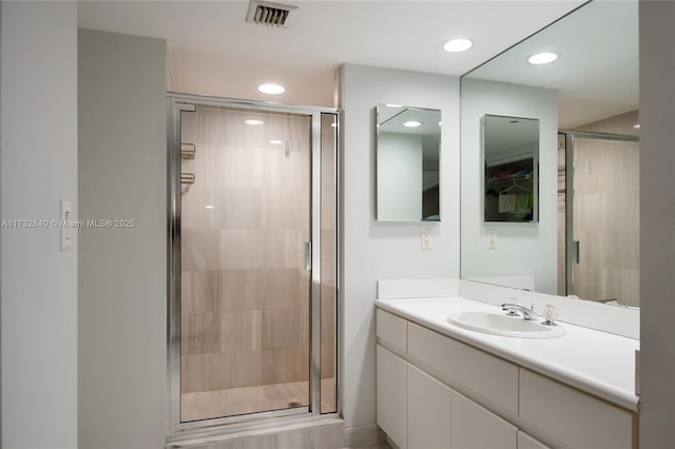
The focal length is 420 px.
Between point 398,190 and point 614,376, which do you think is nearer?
point 614,376

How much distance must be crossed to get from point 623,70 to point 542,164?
0.59m

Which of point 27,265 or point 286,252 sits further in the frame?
point 286,252

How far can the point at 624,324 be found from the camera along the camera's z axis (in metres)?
1.74

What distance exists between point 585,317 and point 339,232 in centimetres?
138

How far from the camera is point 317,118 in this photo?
2609 millimetres

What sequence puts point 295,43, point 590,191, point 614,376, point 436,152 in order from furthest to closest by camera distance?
point 436,152 > point 295,43 > point 590,191 > point 614,376

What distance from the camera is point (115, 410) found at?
7.11 ft

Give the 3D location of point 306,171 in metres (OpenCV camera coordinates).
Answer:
(-0.19, -0.33, 2.60)

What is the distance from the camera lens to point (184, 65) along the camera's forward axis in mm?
2660

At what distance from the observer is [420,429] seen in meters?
2.12

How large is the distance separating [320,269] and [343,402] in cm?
82

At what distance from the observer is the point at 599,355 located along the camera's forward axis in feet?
4.84

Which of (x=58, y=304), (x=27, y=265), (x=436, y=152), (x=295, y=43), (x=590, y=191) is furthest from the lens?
(x=436, y=152)

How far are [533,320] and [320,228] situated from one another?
1.28 meters

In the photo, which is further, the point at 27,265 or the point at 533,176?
the point at 533,176

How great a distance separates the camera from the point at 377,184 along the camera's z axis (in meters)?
2.61

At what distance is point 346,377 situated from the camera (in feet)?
8.47

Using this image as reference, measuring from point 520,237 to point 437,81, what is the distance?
1.14 m

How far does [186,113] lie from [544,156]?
1.97m

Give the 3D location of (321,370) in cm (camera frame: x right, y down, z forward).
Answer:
(-10, 90, 259)

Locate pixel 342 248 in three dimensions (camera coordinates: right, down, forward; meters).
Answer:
(0.03, 0.15, 2.59)

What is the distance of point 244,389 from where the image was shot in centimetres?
247
